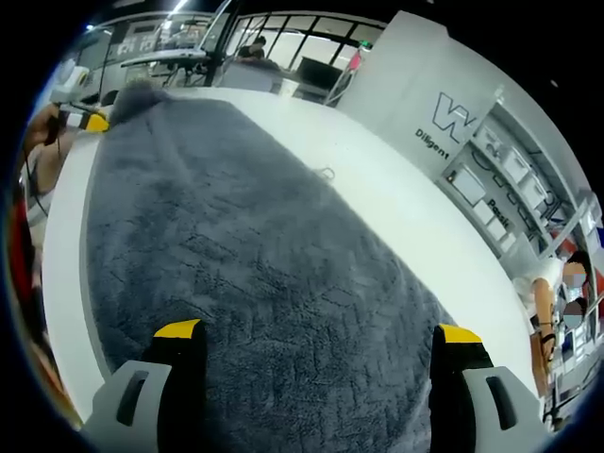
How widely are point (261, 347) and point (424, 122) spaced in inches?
109.68

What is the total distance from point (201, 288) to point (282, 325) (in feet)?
0.212

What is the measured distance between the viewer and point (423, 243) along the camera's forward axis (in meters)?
0.332

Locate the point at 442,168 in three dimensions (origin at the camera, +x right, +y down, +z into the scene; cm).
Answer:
(162.3, -83.9, 203.1)

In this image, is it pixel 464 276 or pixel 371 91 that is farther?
pixel 371 91

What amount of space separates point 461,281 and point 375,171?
32.9cm

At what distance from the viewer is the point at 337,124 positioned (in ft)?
2.247

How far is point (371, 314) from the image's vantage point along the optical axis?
17.4 cm

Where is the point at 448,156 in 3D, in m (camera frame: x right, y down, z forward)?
(1.686, -0.982, 1.920)

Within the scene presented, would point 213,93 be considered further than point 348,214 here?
Yes

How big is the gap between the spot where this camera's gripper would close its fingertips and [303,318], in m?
0.027

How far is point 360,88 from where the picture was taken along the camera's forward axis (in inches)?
83.30

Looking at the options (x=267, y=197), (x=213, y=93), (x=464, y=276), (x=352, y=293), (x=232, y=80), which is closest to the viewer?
(x=352, y=293)

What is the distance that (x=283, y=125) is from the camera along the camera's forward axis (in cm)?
42.5

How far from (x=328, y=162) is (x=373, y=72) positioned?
2686 mm

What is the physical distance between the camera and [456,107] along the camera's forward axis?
159.8 centimetres

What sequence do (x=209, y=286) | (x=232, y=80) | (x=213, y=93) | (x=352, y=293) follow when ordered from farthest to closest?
(x=232, y=80) > (x=213, y=93) > (x=352, y=293) > (x=209, y=286)

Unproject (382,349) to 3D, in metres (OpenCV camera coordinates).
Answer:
(0.063, 0.103, 0.152)

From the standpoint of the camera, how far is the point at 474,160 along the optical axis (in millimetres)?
1719

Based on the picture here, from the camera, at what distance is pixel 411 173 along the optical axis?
68.2cm

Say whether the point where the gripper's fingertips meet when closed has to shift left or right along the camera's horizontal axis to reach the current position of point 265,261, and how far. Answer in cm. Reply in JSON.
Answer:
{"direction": "left", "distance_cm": 5.1}

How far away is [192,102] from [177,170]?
0.998ft

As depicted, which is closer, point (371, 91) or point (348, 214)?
point (348, 214)

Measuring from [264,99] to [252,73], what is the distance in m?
2.007

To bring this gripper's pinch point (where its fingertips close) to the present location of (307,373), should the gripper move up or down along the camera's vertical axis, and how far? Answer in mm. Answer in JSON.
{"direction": "down", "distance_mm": 41}

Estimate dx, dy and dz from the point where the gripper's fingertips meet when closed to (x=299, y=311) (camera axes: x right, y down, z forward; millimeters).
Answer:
(-21, 4, 20)

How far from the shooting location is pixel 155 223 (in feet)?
0.441
